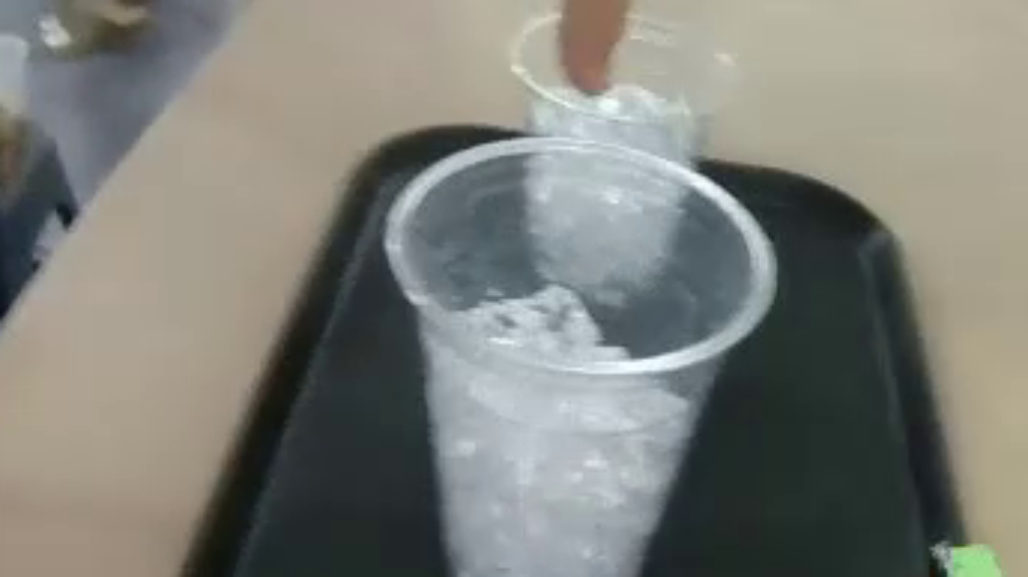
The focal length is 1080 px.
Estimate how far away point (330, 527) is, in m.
0.357
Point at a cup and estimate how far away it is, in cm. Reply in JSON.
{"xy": [569, 375], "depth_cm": 23.0}
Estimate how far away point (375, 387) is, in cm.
41.1
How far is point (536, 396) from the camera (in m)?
0.239
